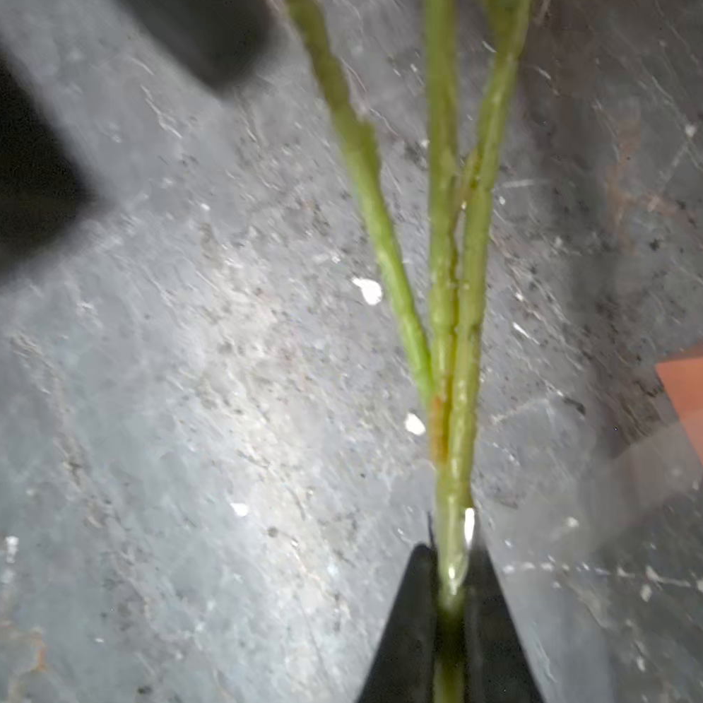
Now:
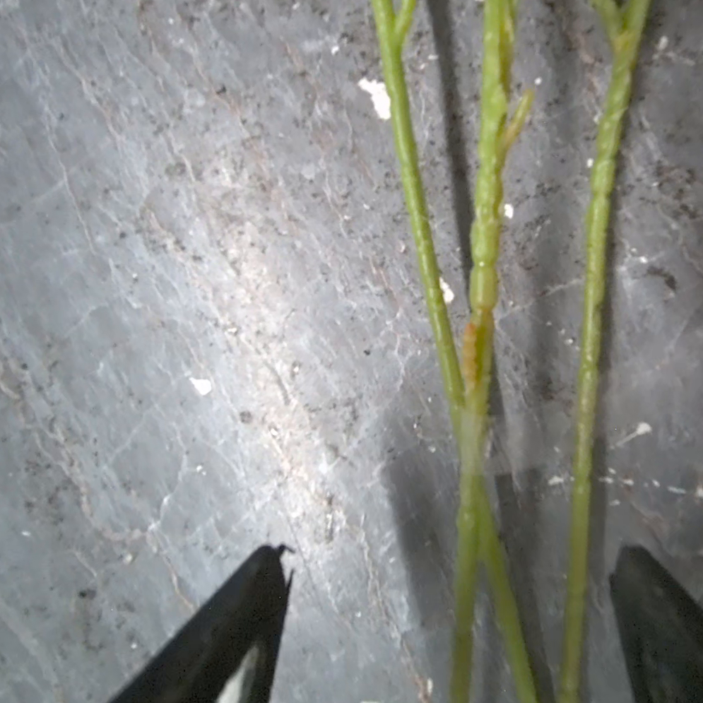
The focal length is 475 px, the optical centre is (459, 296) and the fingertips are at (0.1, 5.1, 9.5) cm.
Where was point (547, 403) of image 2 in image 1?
[499, 507]
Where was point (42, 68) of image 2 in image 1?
[134, 283]
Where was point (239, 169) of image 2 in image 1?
[270, 346]
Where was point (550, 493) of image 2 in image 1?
[505, 580]
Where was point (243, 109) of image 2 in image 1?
[273, 303]
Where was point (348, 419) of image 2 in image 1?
[350, 529]
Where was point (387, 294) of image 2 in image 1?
[376, 430]
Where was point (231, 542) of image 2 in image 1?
[260, 637]
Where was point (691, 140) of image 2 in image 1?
[584, 307]
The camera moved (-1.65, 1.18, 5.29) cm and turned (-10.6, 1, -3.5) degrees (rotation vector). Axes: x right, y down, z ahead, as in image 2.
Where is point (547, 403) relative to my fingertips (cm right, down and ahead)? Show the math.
Match in image 1: (499, 507)
Lens distortion: small
Corrected for the turn = (499, 507) rotated by (10.6, -1, 3.5) degrees = (479, 410)
Disparity in x = 479 - 547 = -68 px
Pixels from centre = 479 - 459 = 20 px
Depth = (focal length × move right - pixels from centre × move ahead) / disparity = (475 × (-1.65) - 20 × 5.29) / (-68) = (-783.75 - 105.8) / (-68) = -889.55 / (-68) = 13.1 cm
Right of the camera ≈ 2.5 cm
Down from the camera ≈ 2.8 cm
From the fingertips = (right, down, depth) - fingertips = (2.5, 2.8, 13.1) - (0.1, 5.1, 9.5) = (2.4, -2.3, 3.6) cm
Would closing now pinch that exact spot? no
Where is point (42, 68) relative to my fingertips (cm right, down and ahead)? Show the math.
Match in image 1: (134, 283)
Lens distortion: small, but non-square pixels can throw off triangulation
Estimated depth ≈ 13.4 cm
Right of the camera ≈ -11.8 cm
Down from the camera ≈ -6.0 cm
From the fingertips = (right, down, depth) - fingertips = (-11.8, -6.0, 13.4) - (0.1, 5.1, 9.5) = (-11.9, -11.1, 3.9) cm
Would closing now pinch that exact spot? no
